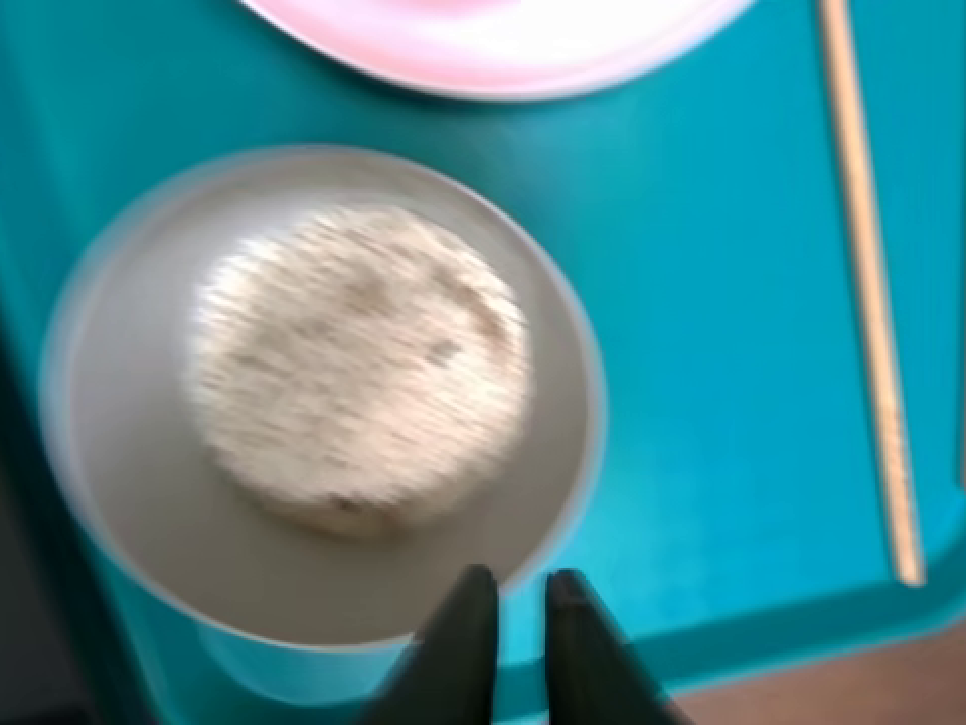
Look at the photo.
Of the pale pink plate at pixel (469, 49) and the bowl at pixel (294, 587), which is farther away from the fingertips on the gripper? The pale pink plate.
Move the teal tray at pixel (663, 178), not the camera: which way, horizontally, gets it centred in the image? Left.
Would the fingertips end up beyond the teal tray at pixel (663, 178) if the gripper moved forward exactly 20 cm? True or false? True.
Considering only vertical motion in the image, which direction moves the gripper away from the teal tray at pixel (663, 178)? Down.
